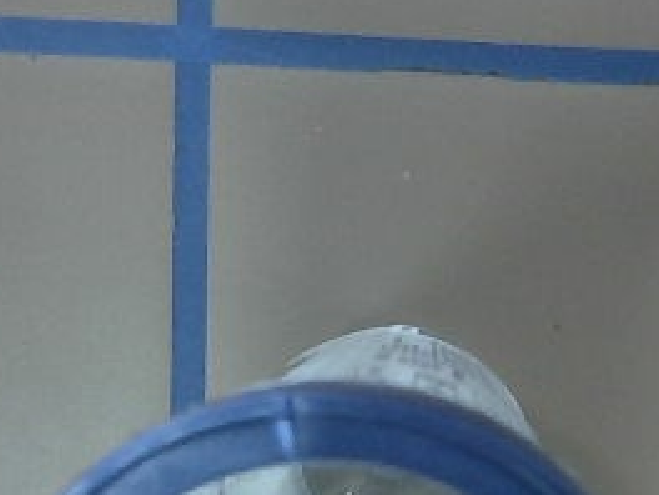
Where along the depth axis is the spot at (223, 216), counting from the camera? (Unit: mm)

Somewhere near 337 mm.

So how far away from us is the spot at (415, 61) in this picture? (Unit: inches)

Close to 13 in.

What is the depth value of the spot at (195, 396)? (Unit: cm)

About 34 cm from the camera.

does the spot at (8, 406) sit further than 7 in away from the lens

yes

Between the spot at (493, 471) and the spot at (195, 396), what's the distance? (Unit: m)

Best guess: 0.22 m.

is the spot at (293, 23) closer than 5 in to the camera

no

